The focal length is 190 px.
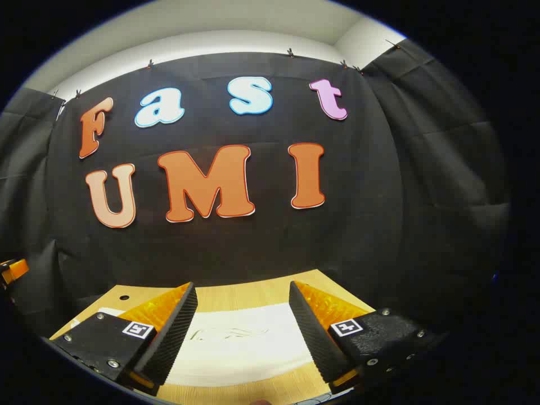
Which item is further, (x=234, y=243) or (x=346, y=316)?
(x=234, y=243)

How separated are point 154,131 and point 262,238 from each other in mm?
733

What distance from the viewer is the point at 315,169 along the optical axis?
2.654 ft

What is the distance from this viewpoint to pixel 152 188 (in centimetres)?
64.5

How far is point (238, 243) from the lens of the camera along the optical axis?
776 millimetres

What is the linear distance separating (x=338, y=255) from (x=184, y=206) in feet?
2.78

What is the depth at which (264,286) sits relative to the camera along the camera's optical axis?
29.05 inches

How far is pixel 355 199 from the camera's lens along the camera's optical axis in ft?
2.94

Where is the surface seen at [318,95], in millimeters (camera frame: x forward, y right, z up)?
(771, 282, 634)

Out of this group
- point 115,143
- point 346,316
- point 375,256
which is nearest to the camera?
point 346,316

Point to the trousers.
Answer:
[238,343]

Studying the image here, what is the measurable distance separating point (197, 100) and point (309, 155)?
23.16 inches

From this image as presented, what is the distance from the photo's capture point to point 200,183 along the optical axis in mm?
698

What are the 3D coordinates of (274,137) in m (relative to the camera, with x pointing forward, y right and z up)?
(0.747, 0.030, 0.323)

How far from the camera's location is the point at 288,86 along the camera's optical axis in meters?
0.73

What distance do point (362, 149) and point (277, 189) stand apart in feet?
1.83

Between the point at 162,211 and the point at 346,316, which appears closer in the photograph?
the point at 346,316

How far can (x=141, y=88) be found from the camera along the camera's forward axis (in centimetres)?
54.6
